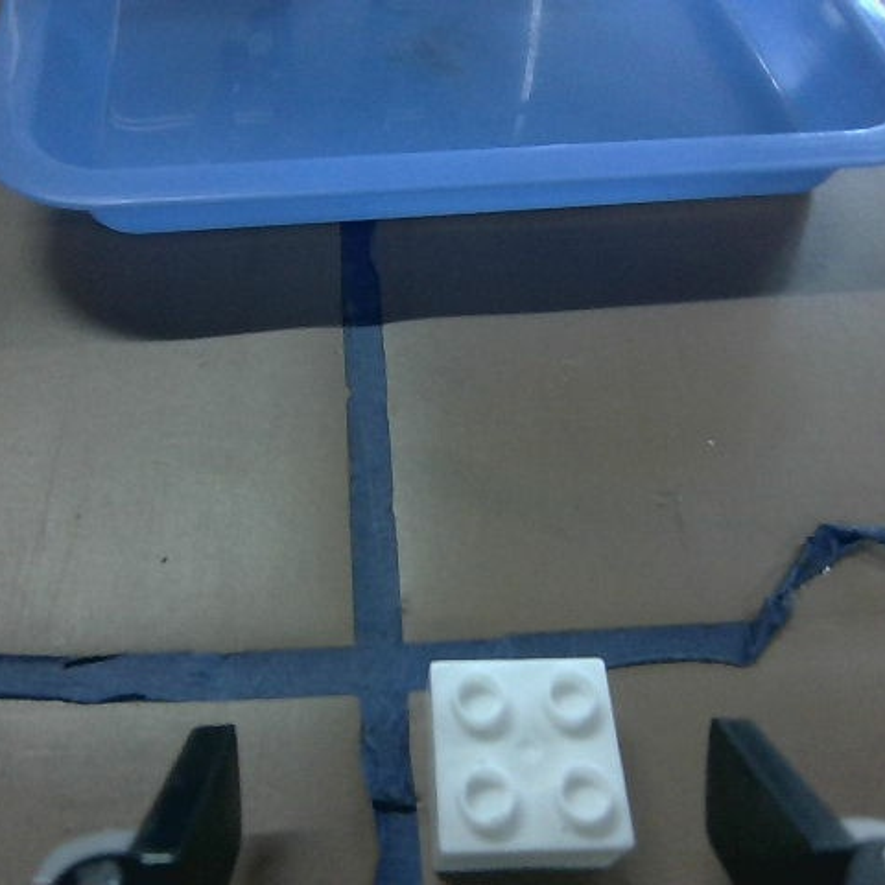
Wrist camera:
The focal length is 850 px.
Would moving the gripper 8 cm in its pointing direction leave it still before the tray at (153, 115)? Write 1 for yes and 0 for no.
1

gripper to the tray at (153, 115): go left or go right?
left

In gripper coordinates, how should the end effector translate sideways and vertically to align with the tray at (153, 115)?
9.3 cm to the left / 15.2 cm up

